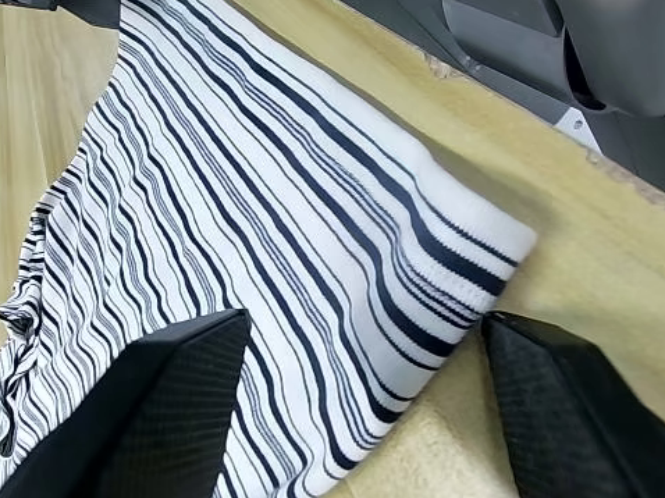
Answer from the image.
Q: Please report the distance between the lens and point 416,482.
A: 3.6 inches
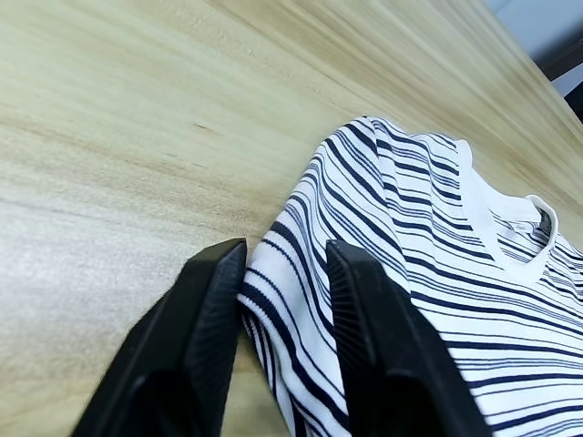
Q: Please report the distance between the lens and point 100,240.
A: 3.6 inches
